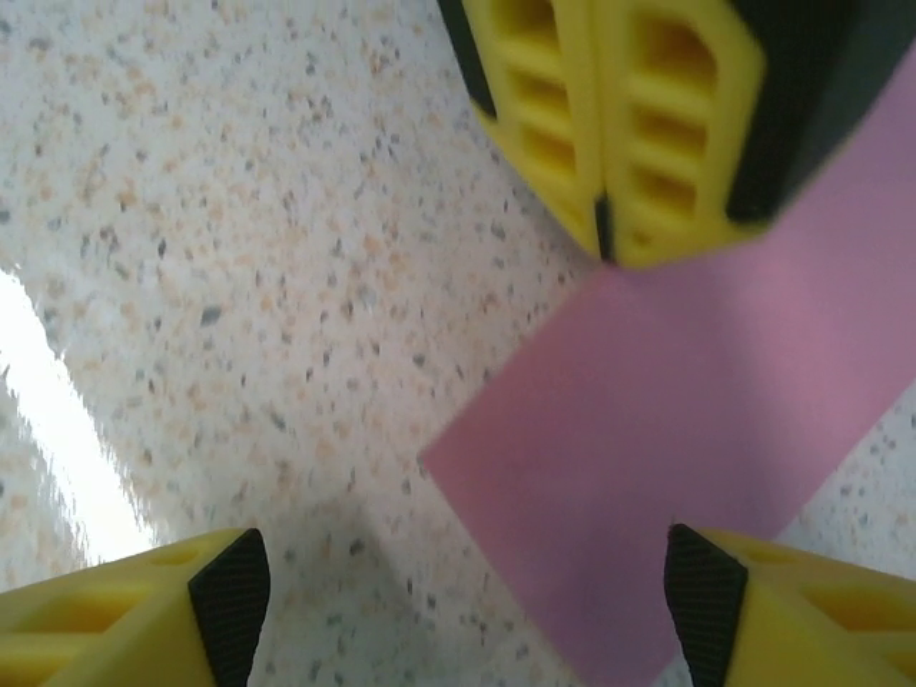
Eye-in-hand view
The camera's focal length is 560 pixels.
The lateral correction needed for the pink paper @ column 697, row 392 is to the right.
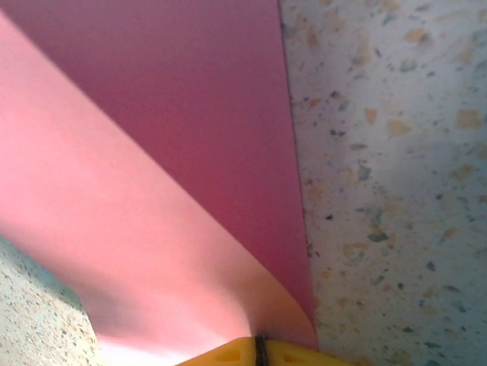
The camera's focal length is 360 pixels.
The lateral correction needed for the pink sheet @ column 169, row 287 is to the left.
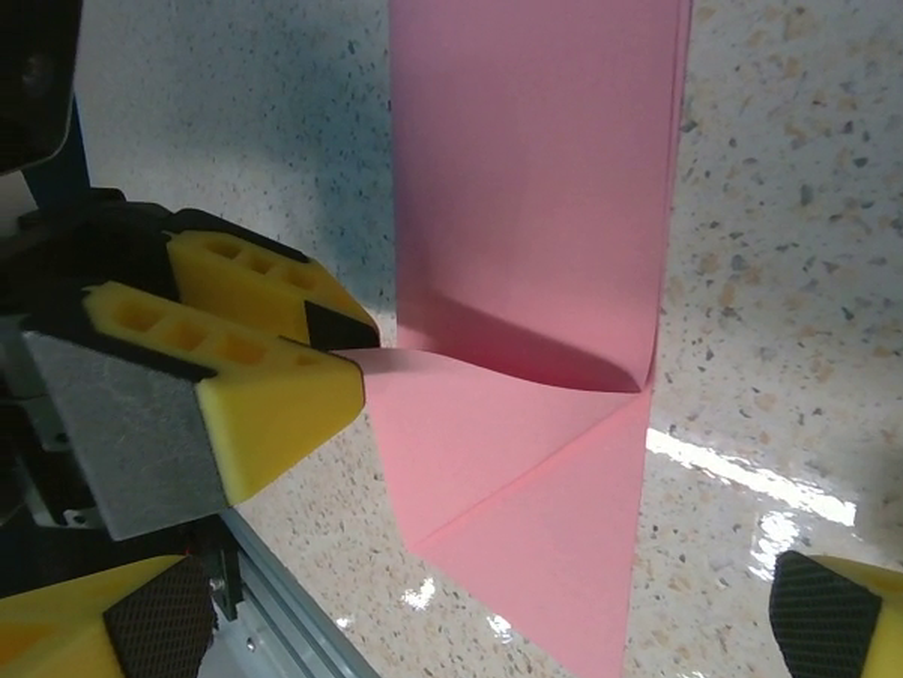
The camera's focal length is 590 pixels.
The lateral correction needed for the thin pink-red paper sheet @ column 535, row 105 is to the right.
